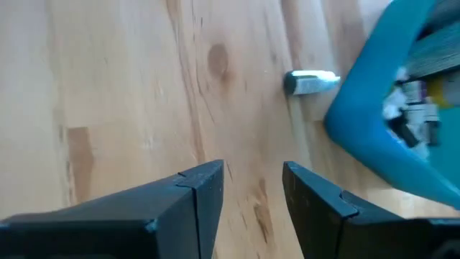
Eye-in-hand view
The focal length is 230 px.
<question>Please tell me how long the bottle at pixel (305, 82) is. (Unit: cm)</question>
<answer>4.7</answer>
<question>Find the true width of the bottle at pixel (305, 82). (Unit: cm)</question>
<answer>1.8</answer>
